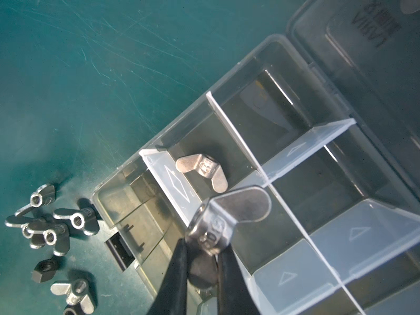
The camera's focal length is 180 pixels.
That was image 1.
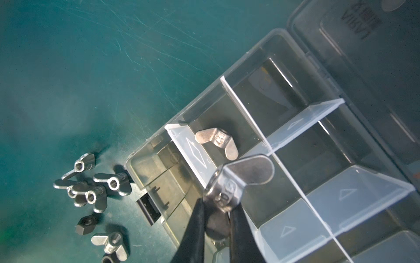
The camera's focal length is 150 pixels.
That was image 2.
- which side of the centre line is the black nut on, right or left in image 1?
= left
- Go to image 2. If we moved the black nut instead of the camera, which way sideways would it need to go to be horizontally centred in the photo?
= right
